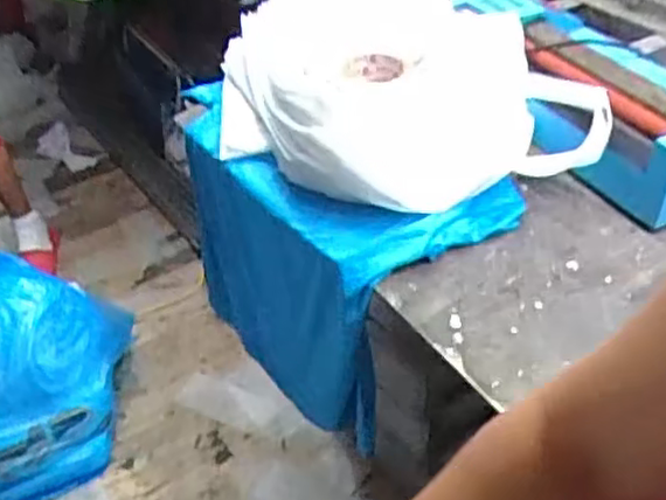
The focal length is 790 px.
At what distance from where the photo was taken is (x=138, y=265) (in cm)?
218.5

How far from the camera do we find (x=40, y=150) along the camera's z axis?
8.540 ft

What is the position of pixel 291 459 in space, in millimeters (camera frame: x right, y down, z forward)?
(-87, 438, 1643)

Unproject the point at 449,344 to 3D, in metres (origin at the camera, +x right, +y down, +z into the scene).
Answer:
(0.123, 0.100, 0.844)

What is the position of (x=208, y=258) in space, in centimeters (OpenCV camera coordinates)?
(-20.7, 1.5, 130.9)

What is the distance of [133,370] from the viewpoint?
186.1 cm

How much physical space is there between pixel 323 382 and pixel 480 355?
0.389 m

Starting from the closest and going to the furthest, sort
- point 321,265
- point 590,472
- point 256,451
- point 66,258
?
1. point 590,472
2. point 321,265
3. point 256,451
4. point 66,258

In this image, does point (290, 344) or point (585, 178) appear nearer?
point (585, 178)

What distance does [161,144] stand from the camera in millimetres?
2352

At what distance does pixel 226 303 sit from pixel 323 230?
398mm

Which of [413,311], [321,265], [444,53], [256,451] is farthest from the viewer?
[256,451]

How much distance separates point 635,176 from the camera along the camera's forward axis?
965 millimetres

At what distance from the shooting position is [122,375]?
1832mm

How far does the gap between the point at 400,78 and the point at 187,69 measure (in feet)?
5.364

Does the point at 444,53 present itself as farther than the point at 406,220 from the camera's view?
Yes

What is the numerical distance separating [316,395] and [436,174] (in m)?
0.378

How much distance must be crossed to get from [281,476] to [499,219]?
862 mm

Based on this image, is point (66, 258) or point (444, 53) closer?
point (444, 53)

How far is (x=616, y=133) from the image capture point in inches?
38.57

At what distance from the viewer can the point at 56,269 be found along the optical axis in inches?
86.30

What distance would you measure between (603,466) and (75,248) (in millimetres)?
2012

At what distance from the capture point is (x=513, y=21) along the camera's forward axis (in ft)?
3.749
